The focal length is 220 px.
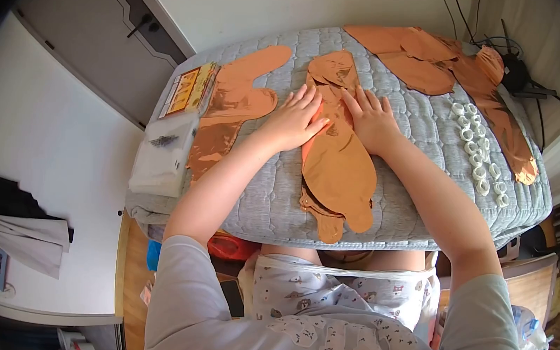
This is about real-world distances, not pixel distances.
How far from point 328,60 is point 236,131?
28.7cm

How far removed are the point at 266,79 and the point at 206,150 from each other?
23.4 centimetres

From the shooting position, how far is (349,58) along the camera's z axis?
1.538 feet

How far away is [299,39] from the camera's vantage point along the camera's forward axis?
1.800 ft

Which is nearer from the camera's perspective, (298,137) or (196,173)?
(298,137)

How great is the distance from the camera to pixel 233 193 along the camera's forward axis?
0.37 m

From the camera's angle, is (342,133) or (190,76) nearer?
(342,133)

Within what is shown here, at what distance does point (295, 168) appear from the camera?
399mm

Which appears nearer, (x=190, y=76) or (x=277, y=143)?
(x=277, y=143)

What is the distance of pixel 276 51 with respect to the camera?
0.55 metres

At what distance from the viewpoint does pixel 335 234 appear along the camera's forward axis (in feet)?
1.11

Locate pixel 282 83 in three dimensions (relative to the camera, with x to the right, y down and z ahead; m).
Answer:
(0.005, -0.225, 0.494)

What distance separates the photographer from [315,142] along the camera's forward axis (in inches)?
15.38

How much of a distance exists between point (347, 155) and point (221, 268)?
0.61 m

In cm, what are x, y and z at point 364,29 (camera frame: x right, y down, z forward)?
(24.6, -44.4, 50.4)

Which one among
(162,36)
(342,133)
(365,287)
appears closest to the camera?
(342,133)

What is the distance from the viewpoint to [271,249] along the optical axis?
0.58 meters

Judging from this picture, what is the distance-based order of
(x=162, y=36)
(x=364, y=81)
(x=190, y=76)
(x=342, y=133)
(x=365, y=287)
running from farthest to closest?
1. (x=162, y=36)
2. (x=190, y=76)
3. (x=365, y=287)
4. (x=364, y=81)
5. (x=342, y=133)

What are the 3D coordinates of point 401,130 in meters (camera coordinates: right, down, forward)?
(0.234, -0.090, 0.364)

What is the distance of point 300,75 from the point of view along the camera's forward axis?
49.1 cm

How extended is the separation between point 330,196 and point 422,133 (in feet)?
0.76

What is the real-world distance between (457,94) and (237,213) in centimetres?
56.7

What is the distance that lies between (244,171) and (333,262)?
0.83 metres
